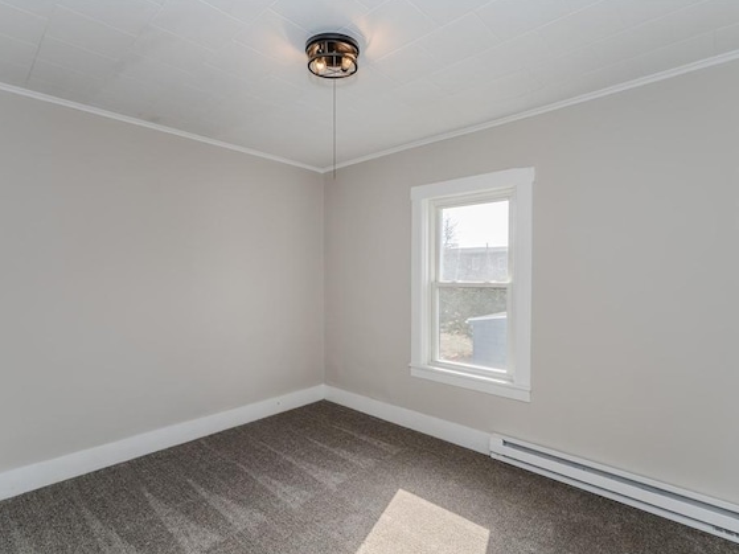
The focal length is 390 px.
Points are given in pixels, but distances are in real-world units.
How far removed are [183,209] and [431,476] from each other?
9.24 feet

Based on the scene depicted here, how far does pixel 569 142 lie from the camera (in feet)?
8.65

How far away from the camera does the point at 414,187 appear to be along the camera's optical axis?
3491mm

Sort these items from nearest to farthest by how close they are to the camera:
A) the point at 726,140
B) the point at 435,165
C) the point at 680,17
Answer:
the point at 680,17 < the point at 726,140 < the point at 435,165

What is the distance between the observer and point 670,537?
2072 millimetres

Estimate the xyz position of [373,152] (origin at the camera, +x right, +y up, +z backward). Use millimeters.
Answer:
(38, 1193, -3748)

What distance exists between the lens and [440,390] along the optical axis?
10.9ft

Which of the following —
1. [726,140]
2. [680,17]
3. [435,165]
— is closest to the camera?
[680,17]

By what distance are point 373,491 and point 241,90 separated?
2.71 meters

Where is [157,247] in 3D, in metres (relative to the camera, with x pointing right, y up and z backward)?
(-1.67, 0.23, -3.09)

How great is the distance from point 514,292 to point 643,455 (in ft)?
4.08

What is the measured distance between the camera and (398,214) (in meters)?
3.63

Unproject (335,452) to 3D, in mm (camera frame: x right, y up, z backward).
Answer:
(-270, -1378, -3064)

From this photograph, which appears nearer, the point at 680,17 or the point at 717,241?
the point at 680,17

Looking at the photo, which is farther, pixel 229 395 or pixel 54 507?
pixel 229 395

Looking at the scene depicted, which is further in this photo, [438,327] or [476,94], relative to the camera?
[438,327]

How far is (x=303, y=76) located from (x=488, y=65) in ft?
3.48

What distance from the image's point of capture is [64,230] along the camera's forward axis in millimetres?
2639

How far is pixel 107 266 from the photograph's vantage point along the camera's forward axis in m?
2.83

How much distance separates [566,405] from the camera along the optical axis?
2661 mm

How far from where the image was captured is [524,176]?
9.27ft

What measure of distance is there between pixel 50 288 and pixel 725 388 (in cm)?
410

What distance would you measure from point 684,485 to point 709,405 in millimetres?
498
